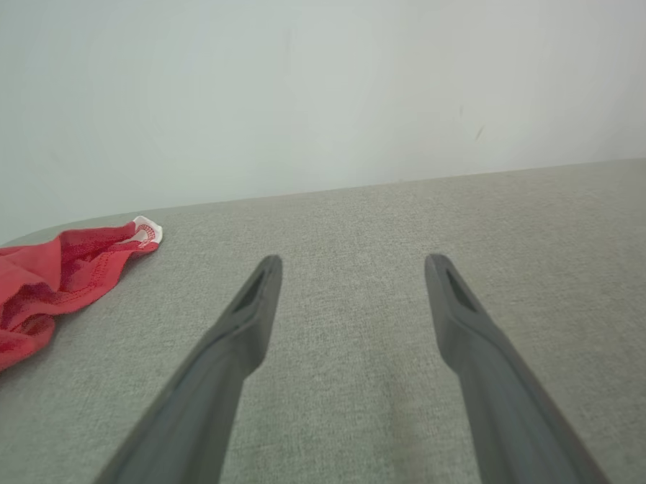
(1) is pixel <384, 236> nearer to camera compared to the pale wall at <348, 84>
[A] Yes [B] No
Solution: A
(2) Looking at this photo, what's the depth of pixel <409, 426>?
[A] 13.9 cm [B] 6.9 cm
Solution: A
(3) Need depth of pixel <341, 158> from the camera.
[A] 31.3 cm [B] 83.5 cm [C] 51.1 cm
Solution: C
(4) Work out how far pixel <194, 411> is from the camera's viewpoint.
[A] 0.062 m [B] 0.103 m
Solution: A
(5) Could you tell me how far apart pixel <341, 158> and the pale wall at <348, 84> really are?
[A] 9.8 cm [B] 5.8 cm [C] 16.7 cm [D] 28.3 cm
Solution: A
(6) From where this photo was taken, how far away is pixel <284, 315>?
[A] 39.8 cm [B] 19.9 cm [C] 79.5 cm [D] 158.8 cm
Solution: B
